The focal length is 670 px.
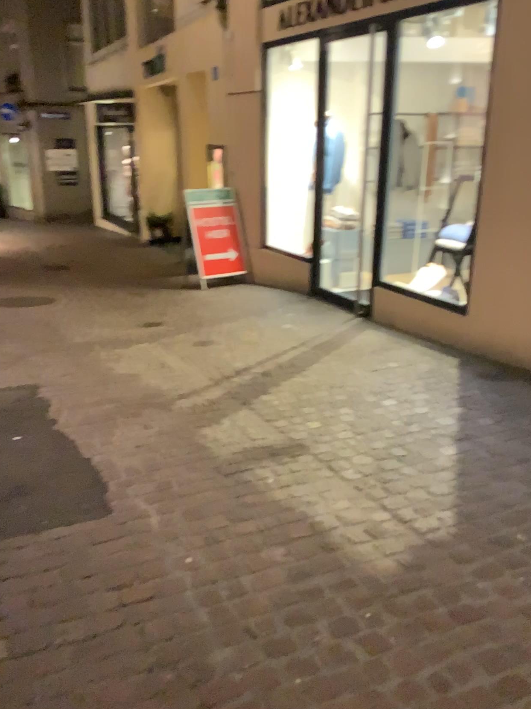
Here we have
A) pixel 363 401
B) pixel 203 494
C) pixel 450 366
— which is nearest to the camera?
pixel 203 494

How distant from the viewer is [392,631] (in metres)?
2.04

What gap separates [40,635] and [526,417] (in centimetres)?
276

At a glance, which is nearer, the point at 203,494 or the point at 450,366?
the point at 203,494

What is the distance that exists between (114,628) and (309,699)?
0.65 meters

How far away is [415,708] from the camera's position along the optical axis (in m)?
1.74

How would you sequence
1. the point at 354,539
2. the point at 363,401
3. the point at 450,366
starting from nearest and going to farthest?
the point at 354,539 < the point at 363,401 < the point at 450,366

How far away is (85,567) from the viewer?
2.39 metres

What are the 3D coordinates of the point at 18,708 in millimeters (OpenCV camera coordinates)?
(-642, 919, 1749)

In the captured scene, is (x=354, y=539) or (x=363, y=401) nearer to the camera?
(x=354, y=539)

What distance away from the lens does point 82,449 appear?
3.44m

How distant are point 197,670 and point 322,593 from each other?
521 millimetres

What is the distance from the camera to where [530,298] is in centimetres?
444

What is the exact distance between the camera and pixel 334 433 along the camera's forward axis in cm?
359

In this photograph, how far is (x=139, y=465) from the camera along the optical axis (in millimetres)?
3235

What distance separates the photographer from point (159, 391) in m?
4.30

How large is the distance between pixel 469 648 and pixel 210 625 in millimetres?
778

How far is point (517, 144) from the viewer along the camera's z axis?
171 inches

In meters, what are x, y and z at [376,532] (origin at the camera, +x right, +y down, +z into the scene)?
(0.43, 0.69, 2.61)

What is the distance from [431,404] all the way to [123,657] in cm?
253

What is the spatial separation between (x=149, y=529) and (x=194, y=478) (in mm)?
470

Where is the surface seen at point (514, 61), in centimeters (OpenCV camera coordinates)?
(157, -185, 424)

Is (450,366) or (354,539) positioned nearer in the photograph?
(354,539)
